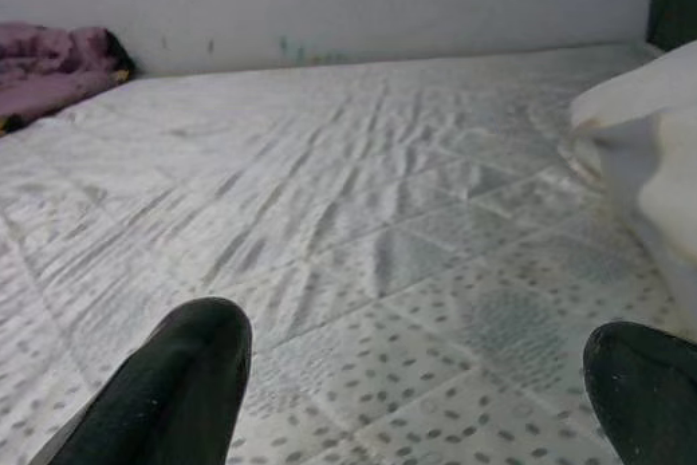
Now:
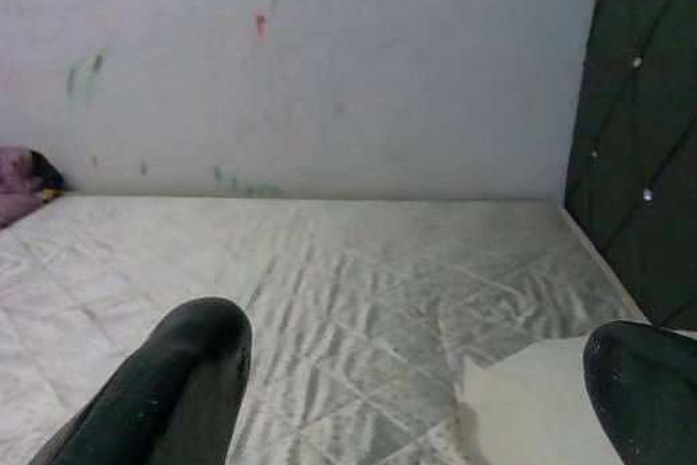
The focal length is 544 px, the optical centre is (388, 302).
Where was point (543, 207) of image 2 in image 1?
[625, 47]
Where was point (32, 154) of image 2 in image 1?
[107, 34]
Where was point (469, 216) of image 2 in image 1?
[546, 58]
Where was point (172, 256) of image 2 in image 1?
[251, 100]
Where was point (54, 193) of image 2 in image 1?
[127, 75]
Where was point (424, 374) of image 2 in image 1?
[525, 144]
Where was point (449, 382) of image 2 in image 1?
[554, 147]
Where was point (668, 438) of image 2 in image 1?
on the gripper
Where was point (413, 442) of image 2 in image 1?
[526, 180]
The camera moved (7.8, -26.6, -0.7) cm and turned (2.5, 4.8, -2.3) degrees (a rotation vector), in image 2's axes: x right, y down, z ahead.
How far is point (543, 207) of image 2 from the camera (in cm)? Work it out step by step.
Match in image 1: (625, 47)
Lens distortion: small
Without the rotation = (625, 47) rotated by (-2.5, -4.8, 2.3) degrees = (578, 91)
Disparity in y = 91 - 207 = -116 px
Pixels from centre = 91 - 302 = -211 px
Depth = (focal length · move down - pixels from centre · move ahead) / disparity = (544 · (-26.6) - (-211) · (-0.7)) / (-116) = (-14470.4 - 147.7) / (-116) = -14618.1 / (-116) = 126.0 cm
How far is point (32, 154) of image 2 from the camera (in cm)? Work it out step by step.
Match in image 1: (107, 34)
Lens distortion: small
Without the rotation = (107, 34) rotated by (-2.5, -4.8, 2.3) degrees = (64, 39)
Disparity in y = 39 - 154 = -115 px
Pixels from centre = 39 - 302 = -263 px
Depth = (focal length · move down - pixels from centre · move ahead) / disparity = (544 · (-26.6) - (-263) · (-0.7)) / (-115) = (-14470.4 - 184.1) / (-115) = -14654.5 / (-115) = 127.4 cm
